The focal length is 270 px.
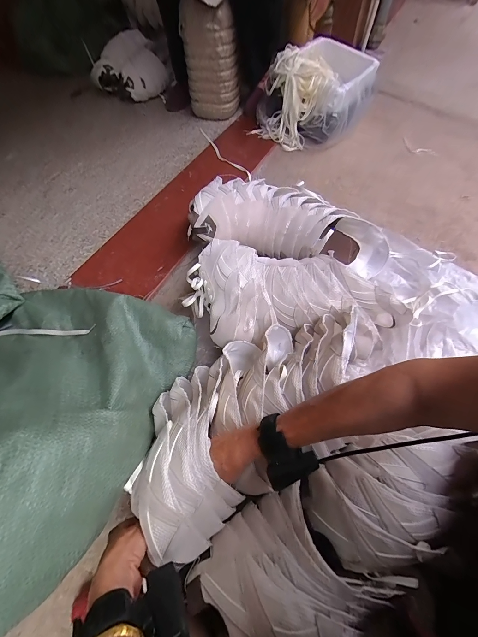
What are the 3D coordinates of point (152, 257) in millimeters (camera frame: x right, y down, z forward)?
(-214, -151, 663)

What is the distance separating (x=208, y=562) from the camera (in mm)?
341

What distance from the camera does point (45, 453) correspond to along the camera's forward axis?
11.12 inches

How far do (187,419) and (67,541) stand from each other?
0.179 metres

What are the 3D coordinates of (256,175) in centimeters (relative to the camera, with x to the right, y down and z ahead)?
(5.6, -45.3, 85.0)

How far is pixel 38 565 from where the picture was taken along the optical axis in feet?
0.867

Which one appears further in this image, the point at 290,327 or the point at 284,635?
the point at 290,327

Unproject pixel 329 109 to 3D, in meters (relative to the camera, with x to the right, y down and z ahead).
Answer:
(0.284, -0.658, 0.848)

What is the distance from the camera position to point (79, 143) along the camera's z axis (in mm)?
982

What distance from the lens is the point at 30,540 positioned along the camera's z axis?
10.23 inches

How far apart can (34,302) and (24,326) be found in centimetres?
6.3

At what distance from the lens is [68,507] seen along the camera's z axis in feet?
0.935

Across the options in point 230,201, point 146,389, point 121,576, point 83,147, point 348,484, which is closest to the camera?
point 121,576

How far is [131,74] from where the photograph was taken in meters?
1.048

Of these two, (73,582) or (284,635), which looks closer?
(284,635)

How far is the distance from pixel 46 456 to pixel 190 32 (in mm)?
1115

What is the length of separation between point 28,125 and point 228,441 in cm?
168.7

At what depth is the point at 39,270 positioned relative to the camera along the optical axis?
66.5cm

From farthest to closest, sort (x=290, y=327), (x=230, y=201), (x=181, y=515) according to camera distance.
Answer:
(x=230, y=201)
(x=290, y=327)
(x=181, y=515)

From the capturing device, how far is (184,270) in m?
0.663

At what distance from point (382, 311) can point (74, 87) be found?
1734 millimetres

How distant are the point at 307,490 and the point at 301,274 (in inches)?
14.23

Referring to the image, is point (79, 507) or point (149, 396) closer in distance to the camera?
point (79, 507)
